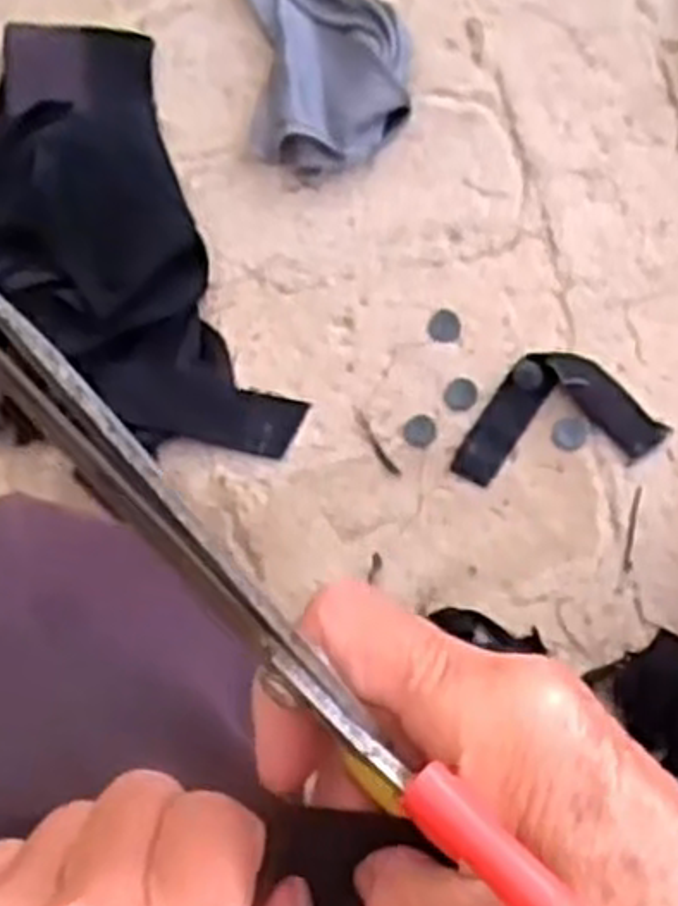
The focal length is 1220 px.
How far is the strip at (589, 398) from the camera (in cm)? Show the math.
Edges: (450, 466), (670, 429)
Real span ≈ 14.4 cm
Span in pixels = √((670 - 450)² + (466 - 429)²) = 223 px
Distance = focal length × real span / span in pixels = 1220 × 14.4 / 223 = 78.8 cm
